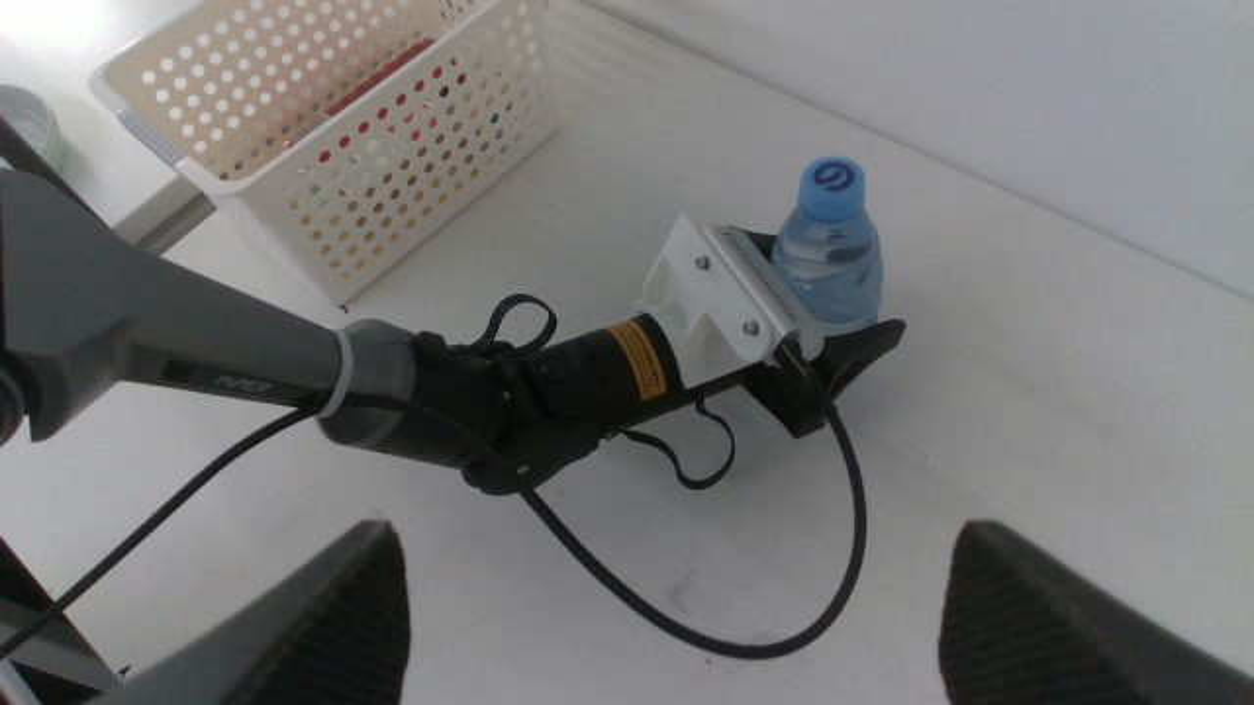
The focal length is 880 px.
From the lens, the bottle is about 447 millimetres away.
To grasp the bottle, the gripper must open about 54 millimetres.
